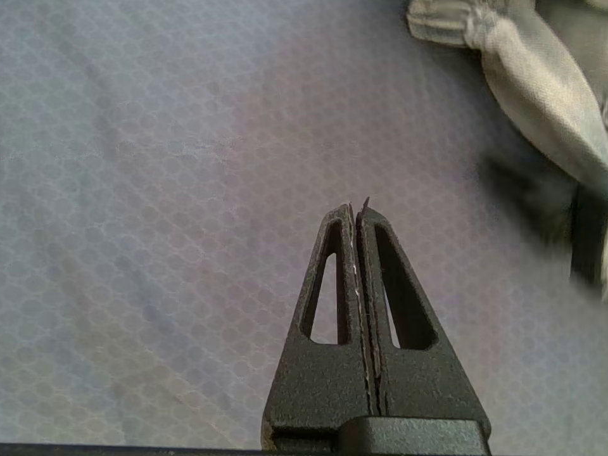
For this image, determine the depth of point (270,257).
That's 0.189m.
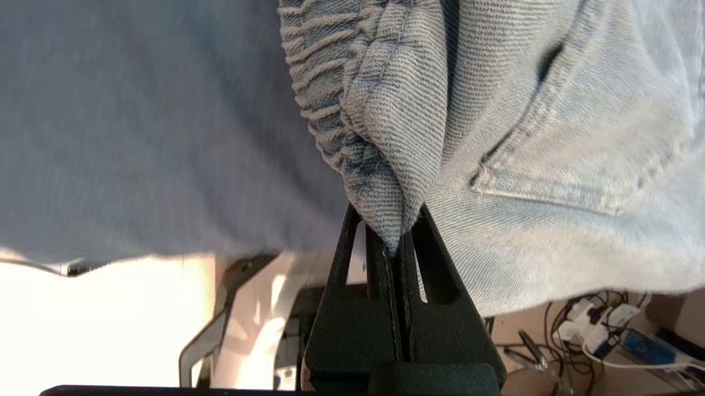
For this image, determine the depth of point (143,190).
That's 0.153m.
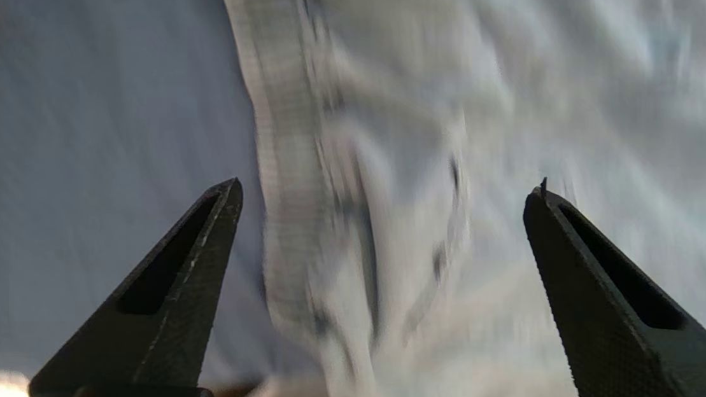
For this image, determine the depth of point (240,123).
That's 0.235m.
